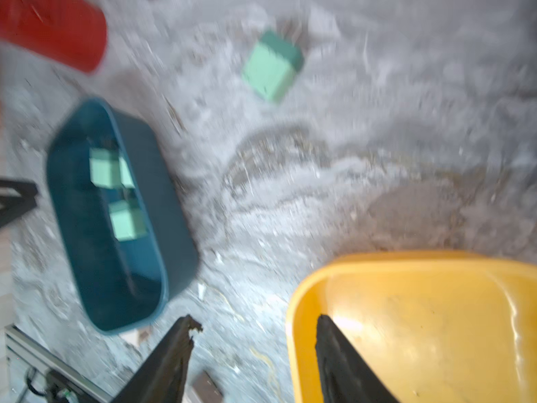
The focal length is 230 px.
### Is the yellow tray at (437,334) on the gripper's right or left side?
right

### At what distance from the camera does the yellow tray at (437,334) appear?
0.184 m

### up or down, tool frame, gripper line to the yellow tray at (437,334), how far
down: 0.085 m

